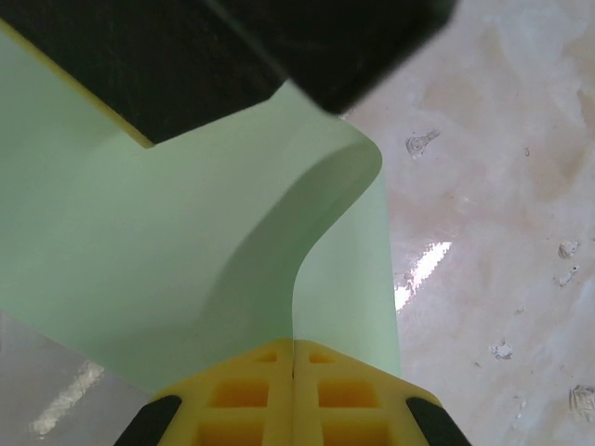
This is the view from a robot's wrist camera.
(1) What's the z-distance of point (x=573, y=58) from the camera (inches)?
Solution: 5.5 in
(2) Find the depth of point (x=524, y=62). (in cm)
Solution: 13.5 cm
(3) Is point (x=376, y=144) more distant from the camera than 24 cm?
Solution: no
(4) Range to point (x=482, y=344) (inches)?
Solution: 5.0 in
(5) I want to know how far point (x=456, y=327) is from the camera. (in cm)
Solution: 12.5 cm
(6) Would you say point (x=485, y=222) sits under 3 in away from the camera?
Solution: no
